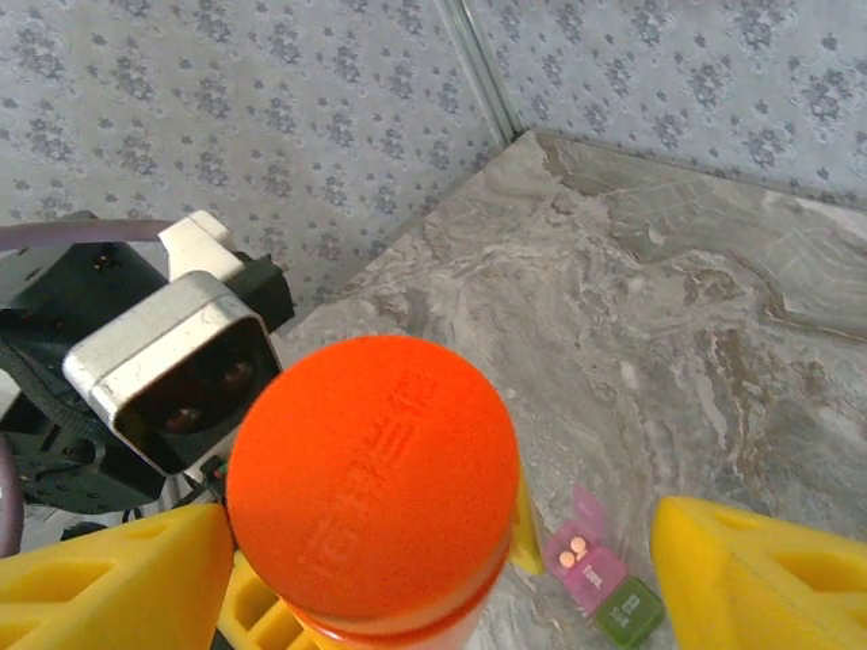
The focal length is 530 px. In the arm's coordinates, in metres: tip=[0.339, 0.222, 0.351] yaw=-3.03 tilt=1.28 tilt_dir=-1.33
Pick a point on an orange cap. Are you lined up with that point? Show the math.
Orange cap: pixel (374, 463)
Where the gripper would land if it went straight down: (441, 525)
Error right in the image ≈ -0.002 m
Error up in the image ≈ 0.001 m
Image right, in the arm's axes = (cos(yaw), sin(yaw)) = (cos(-3.03), sin(-3.03)) = (-0.994, -0.111)
Image up, in the arm's axes = (-sin(yaw), cos(yaw)) = (0.111, -0.994)
Move = error right × image right + error up × image up = -0.002 × (-0.994, -0.111) + 0.001 × (0.111, -0.994) = (0.002, -0.001) m
Target = tip + move = (0.339, 0.222) + (0.002, -0.001) = (0.341, 0.221) m
Length of the move = √(0.002² + (-0.001)²) = 0.002 m
Lined up (within 0.02 m)? 0.002 < 0.02, so yes
